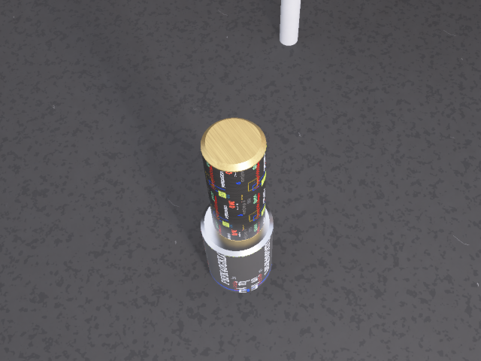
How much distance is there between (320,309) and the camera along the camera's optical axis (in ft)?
1.966

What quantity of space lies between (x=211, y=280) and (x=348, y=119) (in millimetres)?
296

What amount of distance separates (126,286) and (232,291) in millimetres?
124

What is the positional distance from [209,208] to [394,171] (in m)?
0.278

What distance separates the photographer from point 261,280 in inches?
23.56

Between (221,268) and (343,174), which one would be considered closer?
(221,268)

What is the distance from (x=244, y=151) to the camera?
1.375ft

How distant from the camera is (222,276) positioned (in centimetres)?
57.8

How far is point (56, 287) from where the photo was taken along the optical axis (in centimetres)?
62.3

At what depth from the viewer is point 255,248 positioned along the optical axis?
0.523 m

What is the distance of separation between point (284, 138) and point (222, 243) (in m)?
0.245

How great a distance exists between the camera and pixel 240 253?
1.709 ft

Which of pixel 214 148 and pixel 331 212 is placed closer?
pixel 214 148

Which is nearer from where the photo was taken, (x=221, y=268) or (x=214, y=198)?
(x=214, y=198)

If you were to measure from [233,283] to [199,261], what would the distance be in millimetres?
68

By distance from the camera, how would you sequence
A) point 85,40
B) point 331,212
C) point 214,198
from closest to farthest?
1. point 214,198
2. point 331,212
3. point 85,40

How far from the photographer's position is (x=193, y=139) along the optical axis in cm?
73.0

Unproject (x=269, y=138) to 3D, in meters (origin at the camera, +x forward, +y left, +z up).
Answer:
(0.726, -0.039, 0.057)

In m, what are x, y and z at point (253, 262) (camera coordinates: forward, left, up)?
(0.542, -0.013, -0.083)

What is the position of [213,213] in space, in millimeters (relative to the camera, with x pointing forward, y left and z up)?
(499, 25, -31)

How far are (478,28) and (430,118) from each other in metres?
0.202

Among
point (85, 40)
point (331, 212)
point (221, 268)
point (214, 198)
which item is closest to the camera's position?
point (214, 198)

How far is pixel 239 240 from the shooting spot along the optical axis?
52.0 cm
